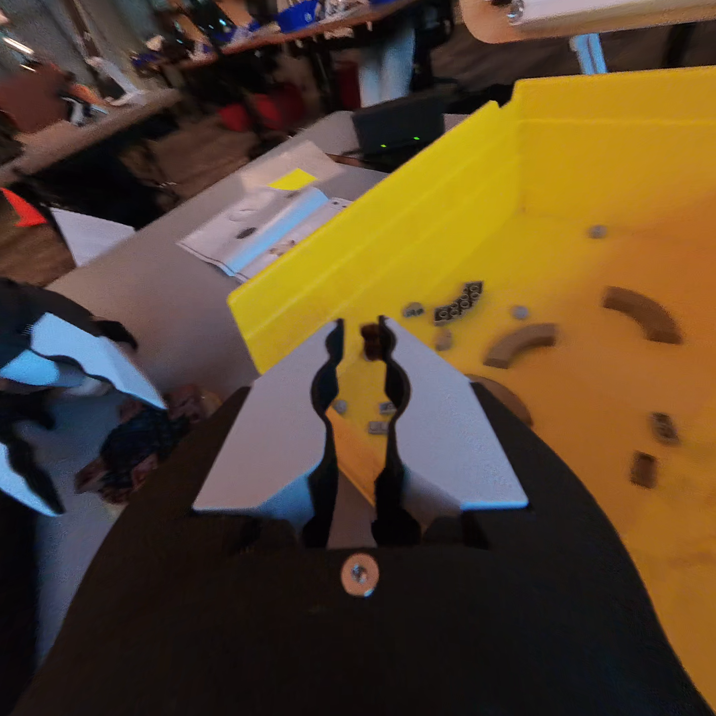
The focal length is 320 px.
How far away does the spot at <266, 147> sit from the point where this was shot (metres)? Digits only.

2.89

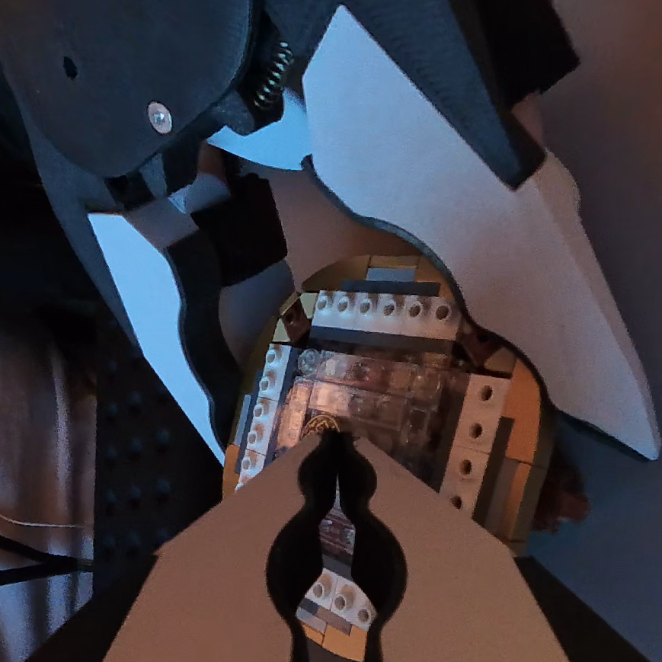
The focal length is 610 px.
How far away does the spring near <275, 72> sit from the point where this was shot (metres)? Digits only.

0.13

